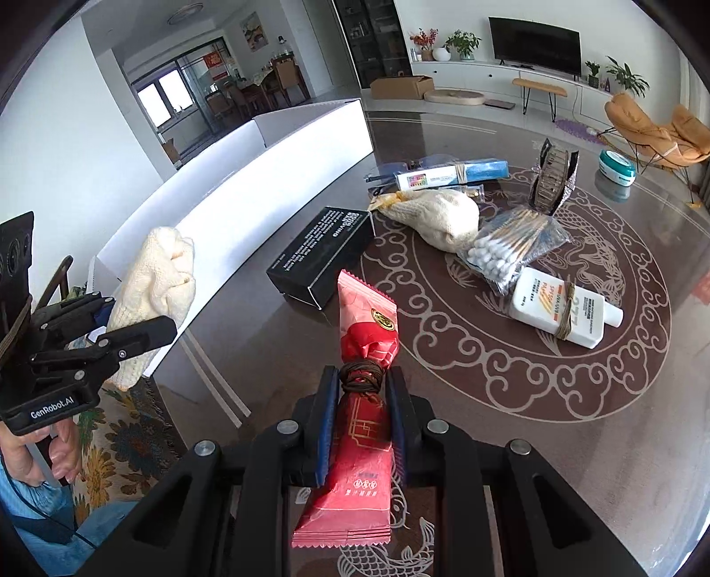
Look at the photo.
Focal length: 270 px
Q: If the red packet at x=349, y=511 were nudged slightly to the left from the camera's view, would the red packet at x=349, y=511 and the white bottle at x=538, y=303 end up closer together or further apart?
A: further apart
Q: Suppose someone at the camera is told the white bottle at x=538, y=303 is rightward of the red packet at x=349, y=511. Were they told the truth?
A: yes
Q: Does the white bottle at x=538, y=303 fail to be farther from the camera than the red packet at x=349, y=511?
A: no
